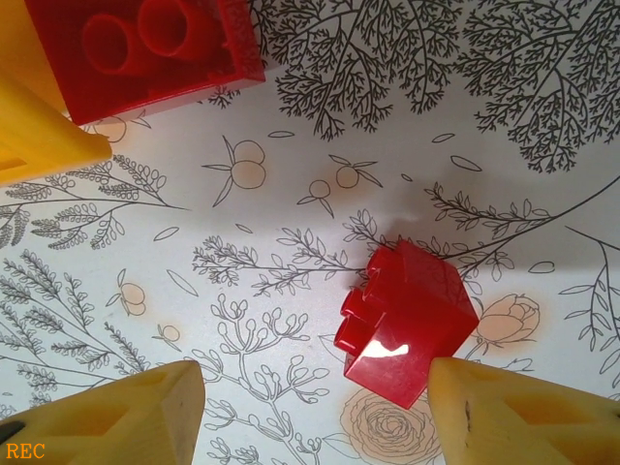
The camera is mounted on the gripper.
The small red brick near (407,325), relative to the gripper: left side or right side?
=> Right.
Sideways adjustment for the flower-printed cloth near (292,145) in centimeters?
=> Left: 0.7 centimetres.
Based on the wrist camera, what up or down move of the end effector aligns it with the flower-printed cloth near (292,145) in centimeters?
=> Up: 4.8 centimetres.
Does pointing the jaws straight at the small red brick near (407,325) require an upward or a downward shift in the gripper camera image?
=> Up.
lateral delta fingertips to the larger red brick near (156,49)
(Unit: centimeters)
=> Left: 3.8 centimetres.
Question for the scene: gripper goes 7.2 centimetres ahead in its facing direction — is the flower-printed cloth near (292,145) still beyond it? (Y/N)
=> N.
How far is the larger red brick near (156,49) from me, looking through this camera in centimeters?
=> 8.8 centimetres.
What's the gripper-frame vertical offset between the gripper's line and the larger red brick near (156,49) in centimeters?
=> Up: 7.3 centimetres.
